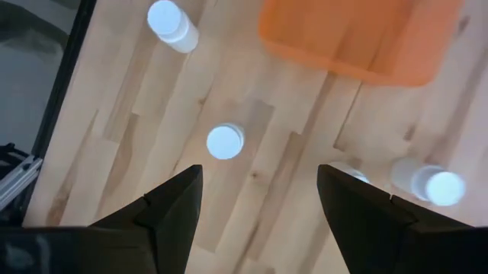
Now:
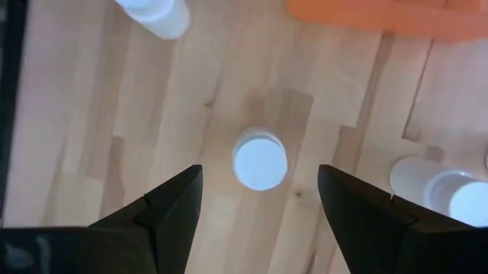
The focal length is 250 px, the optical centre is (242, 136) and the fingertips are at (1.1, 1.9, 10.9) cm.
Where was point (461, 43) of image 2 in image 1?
[382, 87]
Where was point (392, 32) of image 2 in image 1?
[334, 72]
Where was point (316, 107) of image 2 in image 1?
[276, 116]
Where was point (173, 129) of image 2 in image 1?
[174, 115]
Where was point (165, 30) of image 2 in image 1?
[180, 47]
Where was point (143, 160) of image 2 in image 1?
[149, 133]
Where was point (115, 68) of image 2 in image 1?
[141, 67]
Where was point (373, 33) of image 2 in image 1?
[321, 70]
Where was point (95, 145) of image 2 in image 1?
[118, 118]
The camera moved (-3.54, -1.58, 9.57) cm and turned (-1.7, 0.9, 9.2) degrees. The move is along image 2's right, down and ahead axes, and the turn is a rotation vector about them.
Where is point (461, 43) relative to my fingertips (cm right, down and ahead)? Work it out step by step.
Same point in image 1: (382, 87)
Lens distortion: small
Corrected for the turn = (382, 87) rotated by (1.7, -0.9, -9.2) degrees = (368, 58)
Parallax in x = 368 - 461 = -93 px
Pixels from centre = 368 - 242 = 126 px
Depth = (focal length * move right - pixels from centre * move ahead) / parallax = (250 * (-3.54) - 126 * 9.57) / (-93) = (-885 - 1205.82) / (-93) = -2090.82 / (-93) = 22.5 cm
Right of the camera ≈ 20.0 cm
Down from the camera ≈ -8.5 cm
Offset = (right, down, depth) - fingertips = (20.0, -8.5, 22.5) - (1.1, 1.9, 10.9) = (18.9, -10.4, 11.6) cm
Between the fingers? no
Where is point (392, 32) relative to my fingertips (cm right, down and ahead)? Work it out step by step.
Same point in image 1: (334, 72)
Lens distortion: small
Corrected for the turn = (334, 72) rotated by (1.7, -0.9, -9.2) degrees = (318, 51)
Parallax in x = 318 - 392 = -74 px
Pixels from centre = 318 - 242 = 76 px
Depth = (focal length * move right - pixels from centre * move ahead) / parallax = (250 * (-3.54) - 76 * 9.57) / (-74) = (-885 - 727.32) / (-74) = -1612.32 / (-74) = 21.8 cm
Right of the camera ≈ 13.3 cm
Down from the camera ≈ -9.3 cm
Offset = (right, down, depth) - fingertips = (13.3, -9.3, 21.8) - (1.1, 1.9, 10.9) = (12.2, -11.2, 10.9) cm
Between the fingers? no
